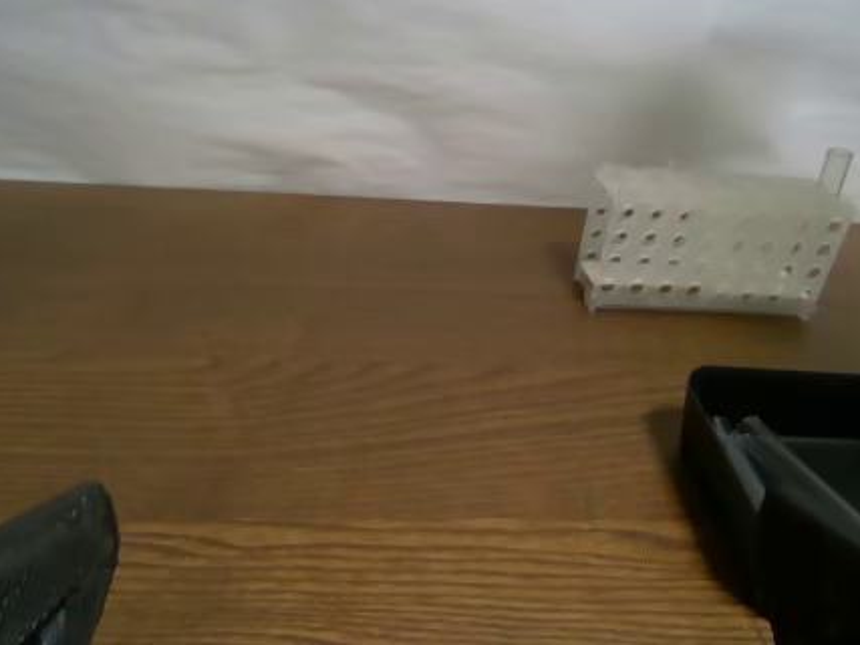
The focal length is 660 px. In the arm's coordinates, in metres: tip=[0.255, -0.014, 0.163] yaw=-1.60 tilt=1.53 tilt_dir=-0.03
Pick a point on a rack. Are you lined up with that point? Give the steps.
Rack: at (718, 242)
Spot straight below the gripper: below the picture
Offset right in the picture ≈ 0.192 m
Offset up in the picture ≈ 0.369 m
Picture right, in the arm's axes = (cos(yaw), sin(yaw)) = (cos(-1.60), sin(-1.60)) = (-0.029, -1.000)
Picture up, in the arm's axes = (-sin(yaw), cos(yaw)) = (1.000, -0.029)
Move = offset right * picture right + offset up * picture up = 0.192 * (-0.029, -1.000) + 0.369 * (1.000, -0.029) = (0.363, -0.203) m
New position = tip + move = (0.255, -0.014) + (0.363, -0.203) = (0.618, -0.217) m
Length of the move = sqrt(0.363^2 + (-0.203)^2) = 0.416 m
Lined up (within 0.02 m)? 0.416 >= 0.02, so no
